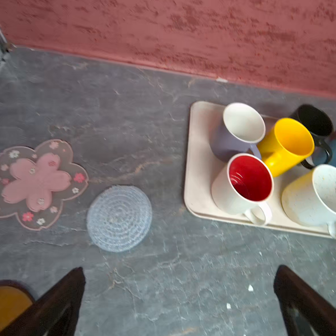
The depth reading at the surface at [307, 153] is 33.9 cm.
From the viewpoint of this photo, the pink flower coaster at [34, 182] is 34.4 cm away.
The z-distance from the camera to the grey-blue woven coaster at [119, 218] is 33.6 cm.
